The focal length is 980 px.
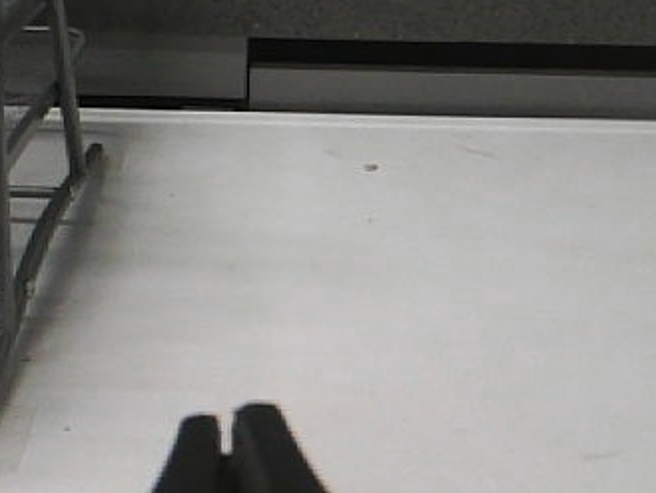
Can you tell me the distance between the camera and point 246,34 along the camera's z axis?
65.8 cm

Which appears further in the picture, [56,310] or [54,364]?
[56,310]

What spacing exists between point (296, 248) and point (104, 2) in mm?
242

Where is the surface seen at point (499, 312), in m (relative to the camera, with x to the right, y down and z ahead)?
(0.081, 0.031, 0.483)

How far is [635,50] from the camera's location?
68.3 centimetres

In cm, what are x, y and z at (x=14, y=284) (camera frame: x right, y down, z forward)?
(-14.4, 1.8, 44.0)

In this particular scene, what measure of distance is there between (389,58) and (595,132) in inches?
5.75

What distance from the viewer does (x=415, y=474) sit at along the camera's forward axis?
381 millimetres

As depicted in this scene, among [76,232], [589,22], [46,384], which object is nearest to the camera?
[46,384]

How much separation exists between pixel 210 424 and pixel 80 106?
62.5 centimetres

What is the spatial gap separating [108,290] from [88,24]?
25.0 centimetres

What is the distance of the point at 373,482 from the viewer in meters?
0.375

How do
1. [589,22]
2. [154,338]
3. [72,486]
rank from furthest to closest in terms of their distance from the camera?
[589,22] > [154,338] > [72,486]

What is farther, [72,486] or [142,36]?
[142,36]

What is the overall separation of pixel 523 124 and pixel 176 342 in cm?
34.2

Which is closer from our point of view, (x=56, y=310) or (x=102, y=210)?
(x=56, y=310)

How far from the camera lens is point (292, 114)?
2.248 ft

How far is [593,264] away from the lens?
53.0 cm

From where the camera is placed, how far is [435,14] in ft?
2.140

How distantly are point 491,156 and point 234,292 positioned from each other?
0.231m

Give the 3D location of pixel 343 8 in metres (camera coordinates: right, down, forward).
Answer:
(0.010, -0.157, 0.649)

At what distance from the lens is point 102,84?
26.82 inches

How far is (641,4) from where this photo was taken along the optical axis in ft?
2.144
